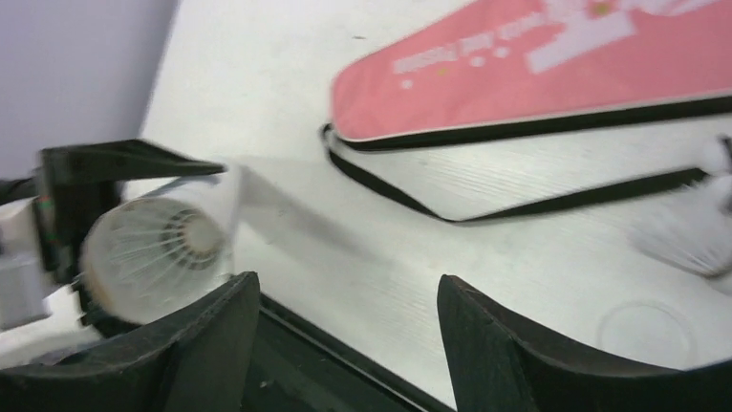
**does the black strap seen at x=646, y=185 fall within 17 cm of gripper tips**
No.

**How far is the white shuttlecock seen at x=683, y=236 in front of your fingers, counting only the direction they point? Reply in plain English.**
Approx. 12.2 cm.

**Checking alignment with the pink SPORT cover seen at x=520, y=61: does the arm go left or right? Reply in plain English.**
Right, as far as I can tell.

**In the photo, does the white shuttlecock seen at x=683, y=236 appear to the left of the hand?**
No.

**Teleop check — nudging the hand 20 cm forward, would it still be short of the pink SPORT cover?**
Yes.

